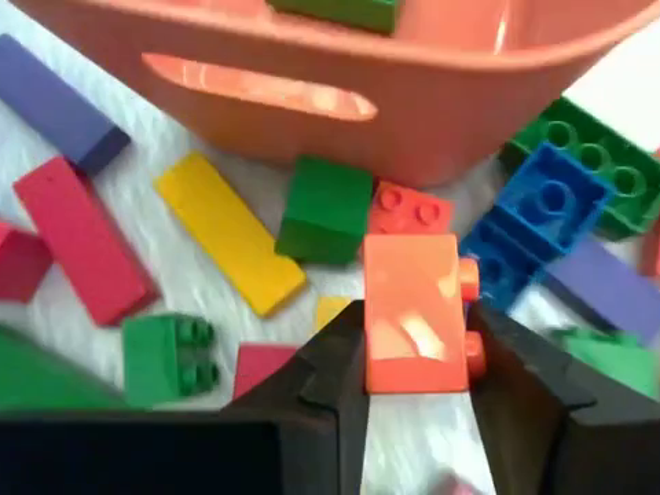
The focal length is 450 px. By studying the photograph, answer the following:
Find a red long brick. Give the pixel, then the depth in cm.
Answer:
(81, 237), 19.6 cm

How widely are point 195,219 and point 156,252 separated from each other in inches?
1.14

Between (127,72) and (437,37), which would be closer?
(127,72)

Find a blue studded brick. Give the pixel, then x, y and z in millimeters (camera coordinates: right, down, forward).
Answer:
[538, 220], at (76, -10, 158)

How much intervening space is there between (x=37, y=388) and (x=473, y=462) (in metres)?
0.174

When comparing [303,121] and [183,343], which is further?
[183,343]

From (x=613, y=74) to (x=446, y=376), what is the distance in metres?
0.196

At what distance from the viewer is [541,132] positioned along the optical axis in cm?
17.9

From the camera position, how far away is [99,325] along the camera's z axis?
0.187 m

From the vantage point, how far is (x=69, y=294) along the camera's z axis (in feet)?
0.679

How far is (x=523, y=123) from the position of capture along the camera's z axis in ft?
0.401

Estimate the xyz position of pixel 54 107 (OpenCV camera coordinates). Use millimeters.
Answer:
(-121, -61, 209)

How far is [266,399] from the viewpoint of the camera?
6.3 centimetres

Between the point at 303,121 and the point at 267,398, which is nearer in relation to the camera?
the point at 267,398

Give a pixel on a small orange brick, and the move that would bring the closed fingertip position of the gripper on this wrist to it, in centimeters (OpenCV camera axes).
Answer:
(414, 311), offset (-0.4, -0.6, -2.0)

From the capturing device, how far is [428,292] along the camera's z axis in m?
0.088

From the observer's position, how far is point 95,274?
0.629 feet

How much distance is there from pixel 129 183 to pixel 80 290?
0.054 m

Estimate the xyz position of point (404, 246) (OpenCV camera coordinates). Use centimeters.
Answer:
(1.5, 0.0, 9.1)

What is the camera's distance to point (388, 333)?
0.285 feet

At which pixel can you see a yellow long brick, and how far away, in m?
(228,231), 0.190 m
